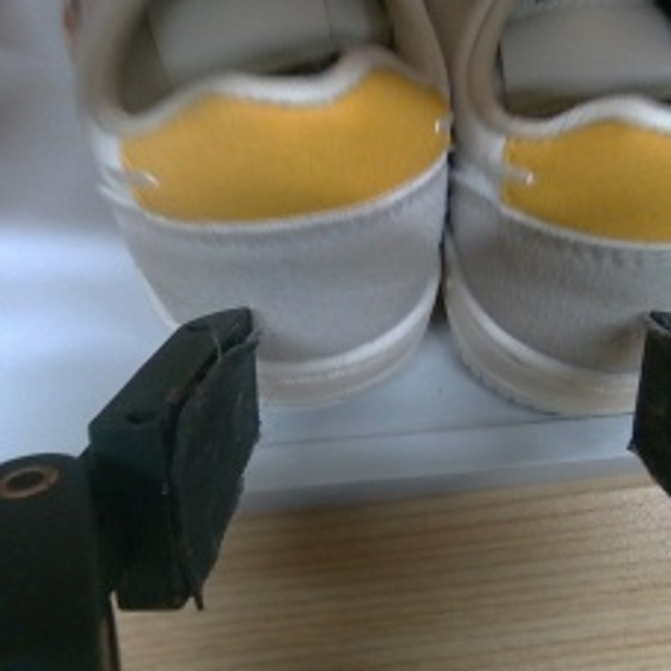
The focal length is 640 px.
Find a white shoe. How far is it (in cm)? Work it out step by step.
Position in the image: (266, 222)
Edge pixels: (104, 183), (445, 183)
Size in pixels = 445 - 104 = 341 px
Physical size ~ 5.2 cm
Distance = focal length * physical size / size in pixels = 640 * 5.2 / 341 = 9.8 cm
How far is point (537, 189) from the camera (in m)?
0.094
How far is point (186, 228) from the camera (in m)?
0.092
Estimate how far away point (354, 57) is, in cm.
8.8
